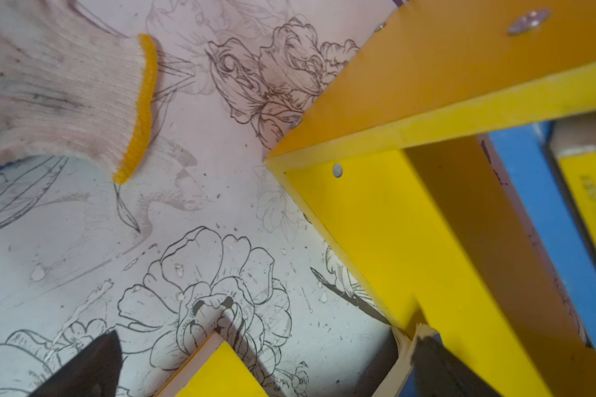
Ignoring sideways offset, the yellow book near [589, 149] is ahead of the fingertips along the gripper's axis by 1.0cm.
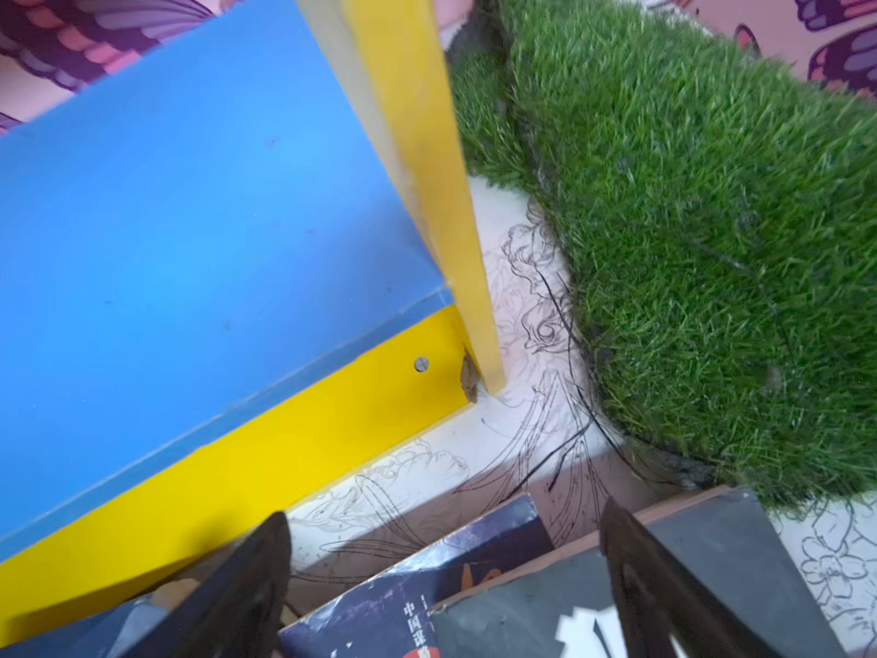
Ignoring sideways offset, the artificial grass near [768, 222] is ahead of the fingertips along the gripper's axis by 12.9cm.
